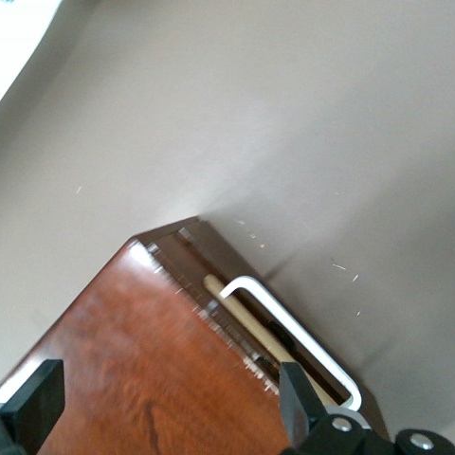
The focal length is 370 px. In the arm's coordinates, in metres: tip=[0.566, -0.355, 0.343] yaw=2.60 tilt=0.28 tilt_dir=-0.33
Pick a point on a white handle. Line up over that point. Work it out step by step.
White handle: at (246, 283)
Where the gripper would land: (258, 240)
Error right in the picture ≈ 0.007 m, after correcting for the viewing angle (in raw pixels, the point is left of the landing spot)
Error up in the picture ≈ -0.016 m
Picture right, in the arm's axes = (cos(yaw), sin(yaw)) = (cos(2.60), sin(2.60)) = (-0.857, 0.516)
Picture up, in the arm's axes = (-sin(yaw), cos(yaw)) = (-0.516, -0.857)
Move = error right × picture right + error up × picture up = 0.007 × (-0.857, 0.516) + (-0.016) × (-0.516, -0.857) = (0.002, 0.017) m
Goal = tip + move = (0.566, -0.355) + (0.002, 0.017) = (0.568, -0.338) m
Distance to move = √(0.002² + 0.017²) = 0.017 m
Already lined up (within 0.02 m)? 0.017 < 0.02, so yes
